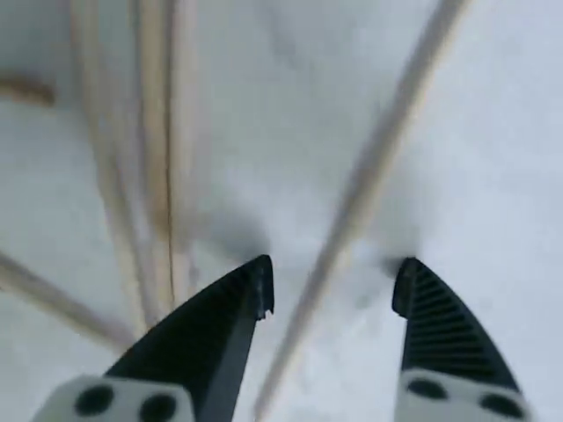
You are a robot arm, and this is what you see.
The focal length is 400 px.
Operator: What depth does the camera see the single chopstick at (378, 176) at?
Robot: Approximately 120 mm.
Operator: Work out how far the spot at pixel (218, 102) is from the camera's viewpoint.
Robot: Approximately 113 mm.
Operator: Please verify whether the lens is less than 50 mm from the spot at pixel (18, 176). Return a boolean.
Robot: False
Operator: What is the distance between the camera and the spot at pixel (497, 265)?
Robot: Approximately 129 mm.
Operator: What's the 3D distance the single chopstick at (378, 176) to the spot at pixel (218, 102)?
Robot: Approximately 52 mm.
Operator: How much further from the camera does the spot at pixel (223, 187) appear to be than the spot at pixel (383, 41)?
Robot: Approximately 21 mm.
